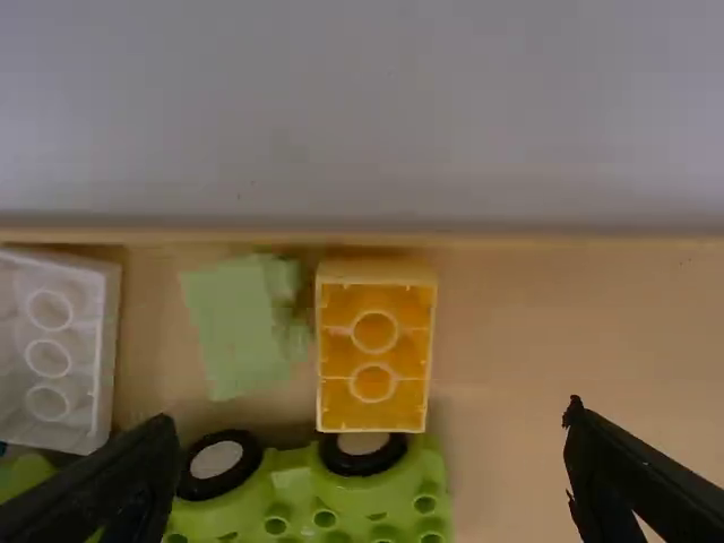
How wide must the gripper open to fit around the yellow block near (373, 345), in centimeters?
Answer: 3.2cm
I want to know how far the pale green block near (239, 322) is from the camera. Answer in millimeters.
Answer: 129mm
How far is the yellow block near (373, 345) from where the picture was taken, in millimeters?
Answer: 125mm
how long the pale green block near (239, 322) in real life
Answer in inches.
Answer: 1.6in
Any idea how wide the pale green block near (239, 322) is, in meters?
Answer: 0.029m
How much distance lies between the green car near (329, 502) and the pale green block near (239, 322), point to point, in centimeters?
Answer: 6.4cm
